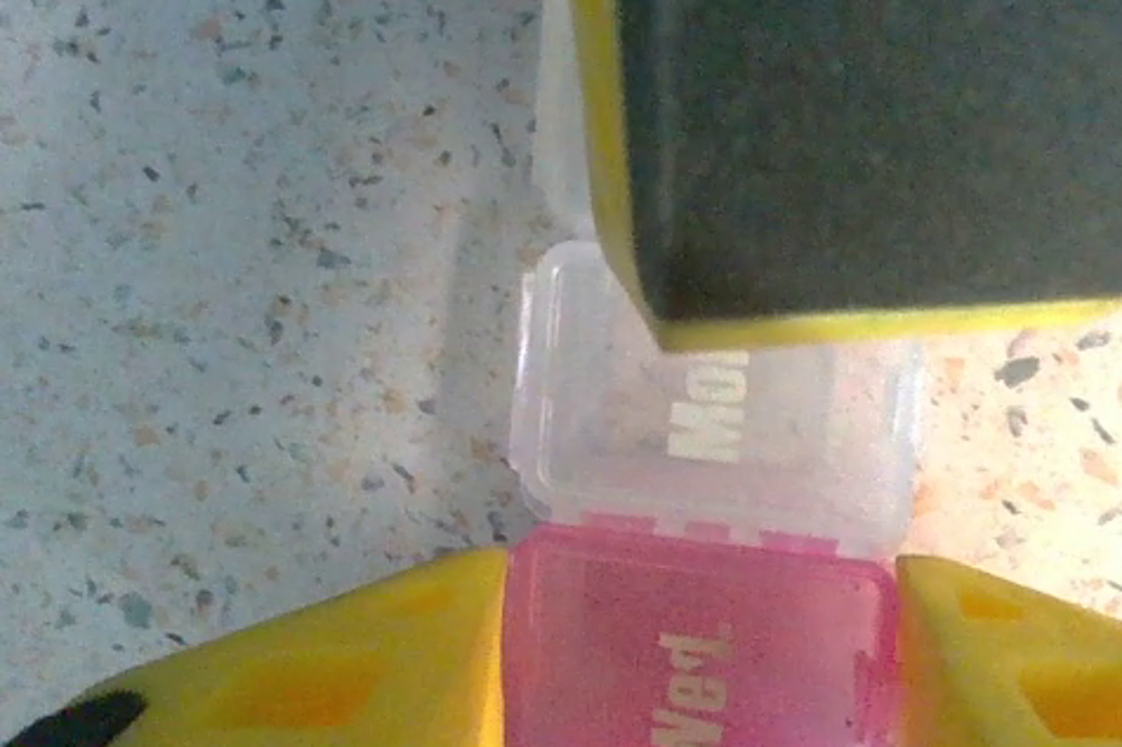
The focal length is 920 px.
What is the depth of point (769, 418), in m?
0.091
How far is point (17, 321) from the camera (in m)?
0.122
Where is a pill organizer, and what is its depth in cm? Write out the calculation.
Location: (701, 602)
Edge pixels: (531, 537), (884, 564)
Size in pixels = √((884 − 531)² + (564 − 537)²) = 354 px
True size ≈ 3.5 cm
Depth = focal length × true size ÷ size in pixels = 920 × 3.5 ÷ 354 = 9.1 cm
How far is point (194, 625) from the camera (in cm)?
12.0
